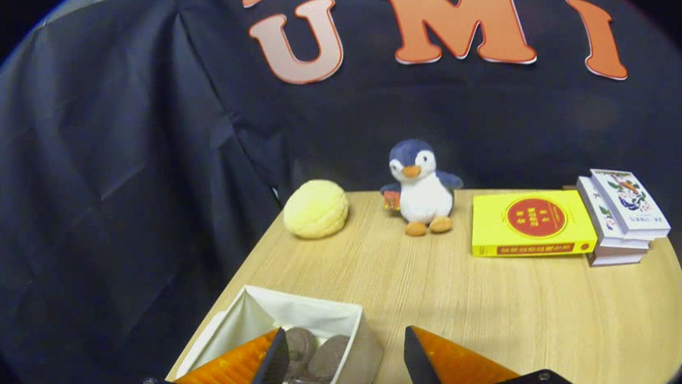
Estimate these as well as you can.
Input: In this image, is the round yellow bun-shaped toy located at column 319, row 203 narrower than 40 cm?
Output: Yes.
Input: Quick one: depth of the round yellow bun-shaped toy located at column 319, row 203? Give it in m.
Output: Around 0.642 m.
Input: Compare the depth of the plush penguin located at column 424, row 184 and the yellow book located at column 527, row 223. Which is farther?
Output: The plush penguin.
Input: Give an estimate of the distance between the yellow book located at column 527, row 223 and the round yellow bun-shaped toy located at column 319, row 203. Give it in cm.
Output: Around 47.1 cm.
